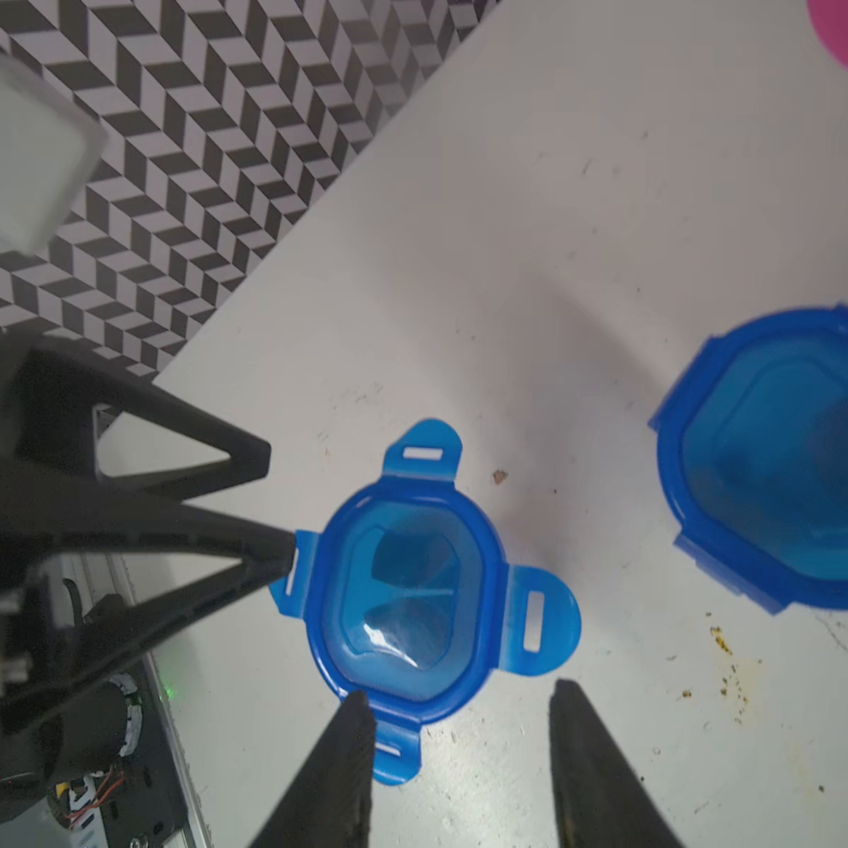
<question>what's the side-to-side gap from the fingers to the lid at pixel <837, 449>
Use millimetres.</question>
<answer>117 millimetres to the right</answer>
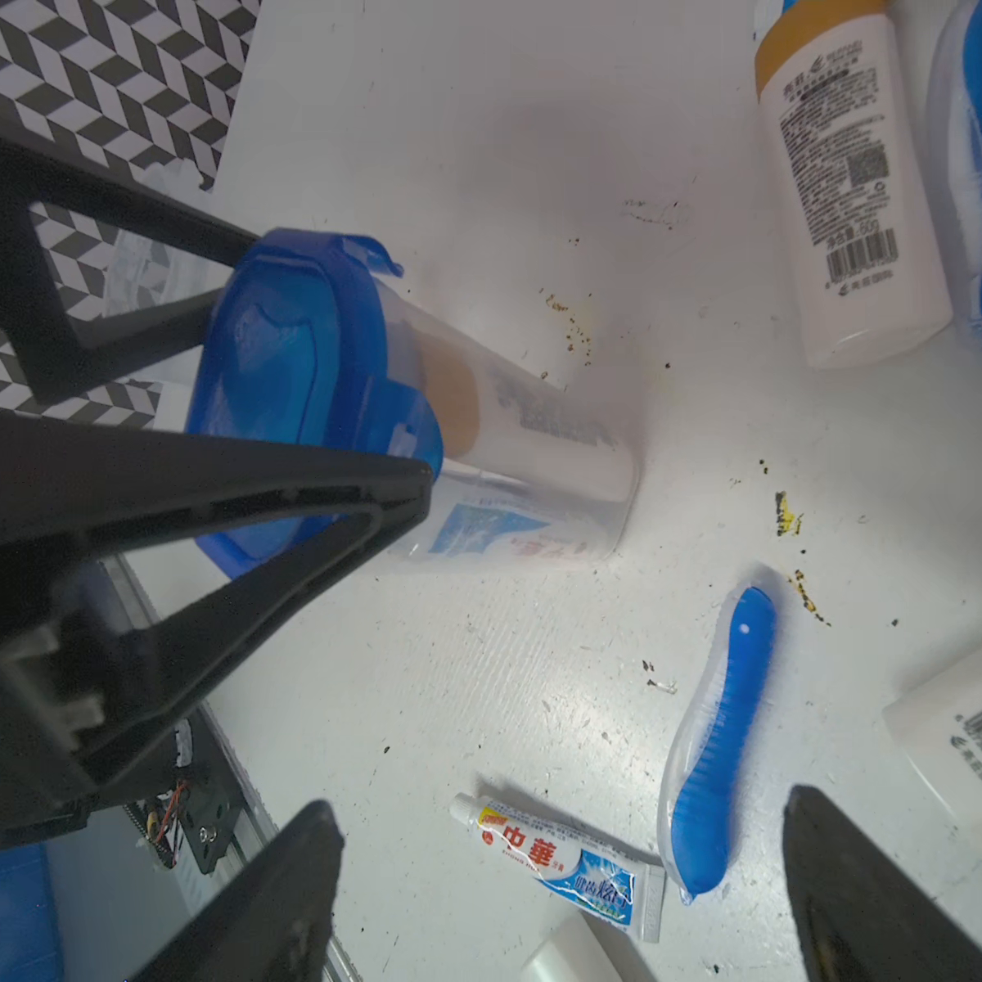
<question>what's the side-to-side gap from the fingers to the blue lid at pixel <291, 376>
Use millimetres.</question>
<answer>58 millimetres to the left</answer>
